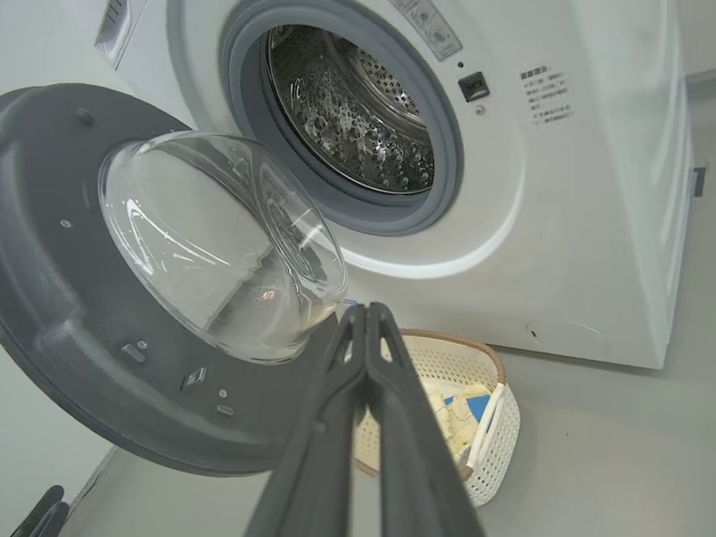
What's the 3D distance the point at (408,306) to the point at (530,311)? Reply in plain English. 22.9 centimetres or so.
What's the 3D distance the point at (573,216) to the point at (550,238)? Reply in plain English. 4.0 centimetres or so.
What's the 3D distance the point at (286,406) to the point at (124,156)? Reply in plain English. 25.3 centimetres or so.
